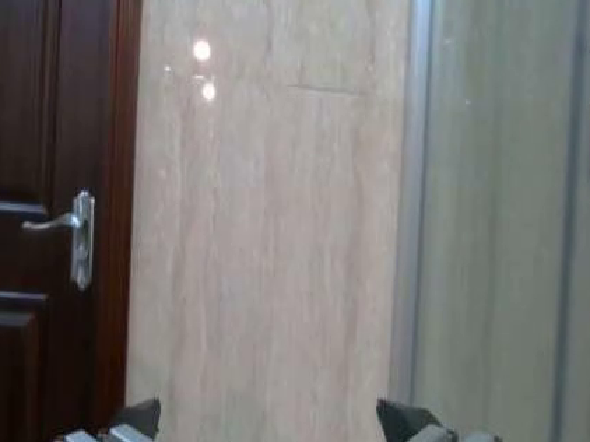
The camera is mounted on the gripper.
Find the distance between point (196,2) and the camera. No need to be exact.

Close to 85 centimeters.

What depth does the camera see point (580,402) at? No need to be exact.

Around 48 centimeters.

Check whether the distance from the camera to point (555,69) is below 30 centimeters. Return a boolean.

False

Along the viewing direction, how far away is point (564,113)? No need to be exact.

I'd say 53 centimeters.

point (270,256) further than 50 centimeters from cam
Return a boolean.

True

